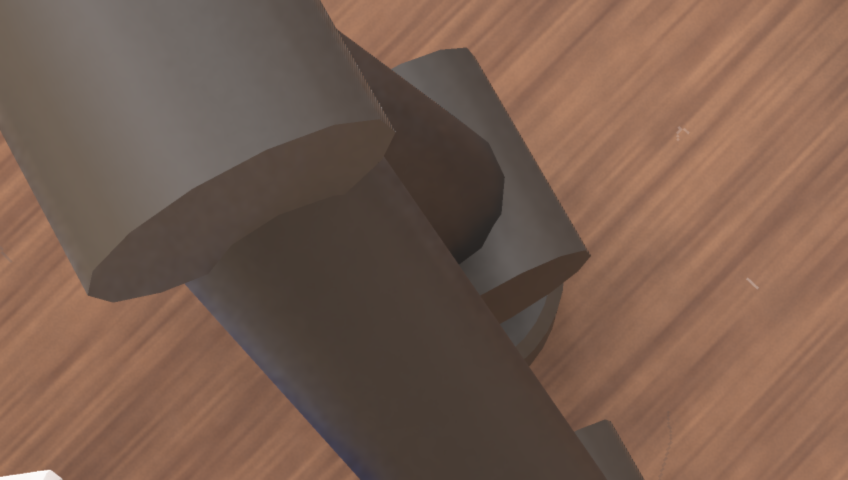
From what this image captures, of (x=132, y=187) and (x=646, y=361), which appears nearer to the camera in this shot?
(x=132, y=187)

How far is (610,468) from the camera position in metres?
0.550

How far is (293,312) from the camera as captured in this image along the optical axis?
0.408 m

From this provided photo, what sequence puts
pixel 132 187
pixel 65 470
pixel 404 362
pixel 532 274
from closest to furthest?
1. pixel 132 187
2. pixel 404 362
3. pixel 532 274
4. pixel 65 470

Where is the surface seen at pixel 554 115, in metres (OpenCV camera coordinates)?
(0.041, -0.039, 0.708)

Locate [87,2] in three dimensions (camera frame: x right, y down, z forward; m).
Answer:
(-0.053, -0.037, 0.352)

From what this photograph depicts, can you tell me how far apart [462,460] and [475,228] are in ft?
0.316

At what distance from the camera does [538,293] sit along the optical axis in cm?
60.1

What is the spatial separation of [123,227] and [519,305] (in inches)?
10.38

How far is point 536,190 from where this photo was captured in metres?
0.576

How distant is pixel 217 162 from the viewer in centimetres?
34.6

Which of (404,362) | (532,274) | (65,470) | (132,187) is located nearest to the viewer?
(132,187)

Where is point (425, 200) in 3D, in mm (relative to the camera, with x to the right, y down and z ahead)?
(0, -9, 492)

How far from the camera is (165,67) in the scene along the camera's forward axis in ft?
1.147

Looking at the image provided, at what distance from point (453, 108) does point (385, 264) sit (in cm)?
16.5

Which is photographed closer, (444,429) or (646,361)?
(444,429)

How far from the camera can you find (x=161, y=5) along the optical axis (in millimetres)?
352

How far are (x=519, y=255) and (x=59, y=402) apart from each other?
19.1 cm

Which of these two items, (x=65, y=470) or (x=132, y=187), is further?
(x=65, y=470)

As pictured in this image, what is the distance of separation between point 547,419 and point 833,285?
0.763 feet

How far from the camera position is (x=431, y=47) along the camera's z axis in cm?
71.3

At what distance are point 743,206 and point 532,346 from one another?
0.294 ft

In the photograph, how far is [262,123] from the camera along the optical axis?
0.348 meters
